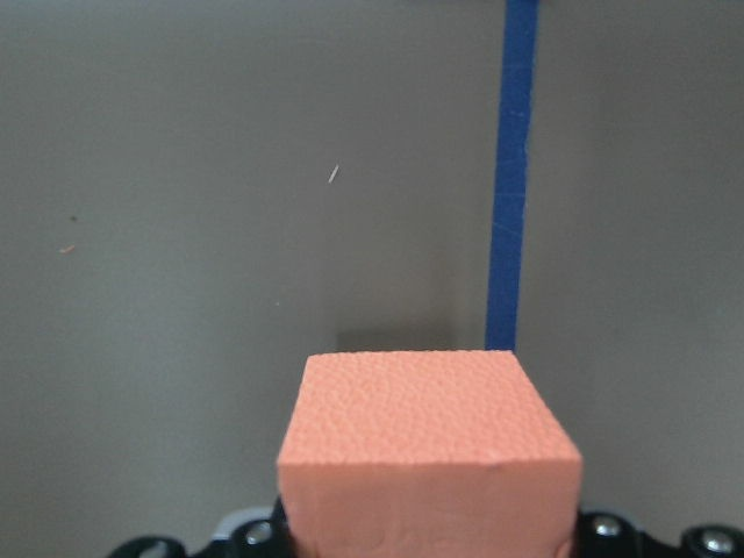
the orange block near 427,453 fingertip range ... 6.0 cm
